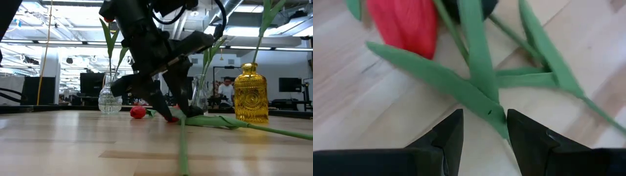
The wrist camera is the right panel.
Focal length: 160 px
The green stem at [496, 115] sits 0.8 centimetres from the gripper's fingertips.
